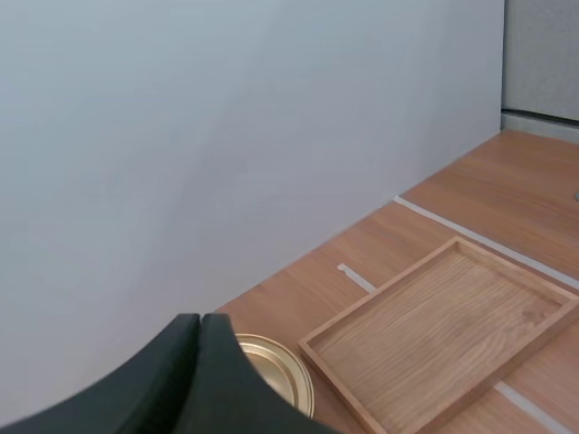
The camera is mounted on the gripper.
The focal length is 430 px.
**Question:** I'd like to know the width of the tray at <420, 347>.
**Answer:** 16.2 cm

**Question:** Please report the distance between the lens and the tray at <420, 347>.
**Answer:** 47.2 cm

